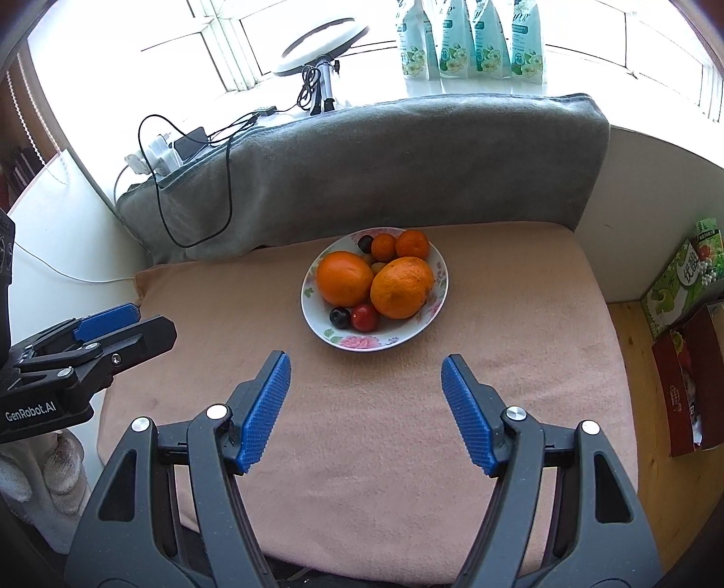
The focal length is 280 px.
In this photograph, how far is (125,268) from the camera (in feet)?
1.446

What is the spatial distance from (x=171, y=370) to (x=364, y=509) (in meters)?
0.356

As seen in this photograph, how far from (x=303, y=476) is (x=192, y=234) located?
41.2 centimetres

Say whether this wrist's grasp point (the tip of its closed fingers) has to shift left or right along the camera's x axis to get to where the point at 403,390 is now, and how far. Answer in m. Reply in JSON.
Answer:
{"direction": "right", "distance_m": 0.040}

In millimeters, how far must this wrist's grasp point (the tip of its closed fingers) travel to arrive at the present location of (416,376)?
171

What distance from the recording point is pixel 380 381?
0.287 meters

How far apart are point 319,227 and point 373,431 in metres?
0.278

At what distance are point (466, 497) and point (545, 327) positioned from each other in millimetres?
203

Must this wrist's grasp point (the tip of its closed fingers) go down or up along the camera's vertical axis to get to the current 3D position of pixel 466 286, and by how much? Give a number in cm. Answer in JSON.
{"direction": "up", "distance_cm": 3.4}

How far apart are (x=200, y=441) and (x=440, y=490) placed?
0.238 metres

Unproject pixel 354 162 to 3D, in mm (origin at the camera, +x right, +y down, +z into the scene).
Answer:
(-11, -143, 302)

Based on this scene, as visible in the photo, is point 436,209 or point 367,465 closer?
point 367,465

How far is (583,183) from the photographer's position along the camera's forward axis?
0.265 meters

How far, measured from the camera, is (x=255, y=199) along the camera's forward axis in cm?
35.4

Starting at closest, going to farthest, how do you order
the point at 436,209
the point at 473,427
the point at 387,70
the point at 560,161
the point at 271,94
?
1. the point at 473,427
2. the point at 560,161
3. the point at 436,209
4. the point at 387,70
5. the point at 271,94

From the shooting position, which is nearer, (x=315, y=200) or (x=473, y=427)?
(x=473, y=427)

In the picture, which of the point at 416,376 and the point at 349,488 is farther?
the point at 416,376

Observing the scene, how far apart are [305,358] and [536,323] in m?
0.278

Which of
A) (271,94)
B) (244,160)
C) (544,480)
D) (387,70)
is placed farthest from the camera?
(271,94)

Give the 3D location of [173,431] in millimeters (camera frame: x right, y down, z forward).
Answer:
(-59, 46, 63)

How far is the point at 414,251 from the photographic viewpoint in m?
0.322

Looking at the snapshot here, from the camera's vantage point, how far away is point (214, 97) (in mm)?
738

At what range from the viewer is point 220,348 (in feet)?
1.188

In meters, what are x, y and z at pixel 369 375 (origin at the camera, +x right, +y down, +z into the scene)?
(0.006, 0.098, 0.294)

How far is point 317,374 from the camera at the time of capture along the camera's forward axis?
309 millimetres

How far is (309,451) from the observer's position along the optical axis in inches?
9.99

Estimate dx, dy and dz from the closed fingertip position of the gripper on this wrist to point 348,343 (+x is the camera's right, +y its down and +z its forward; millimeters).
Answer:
(-18, 27, 166)
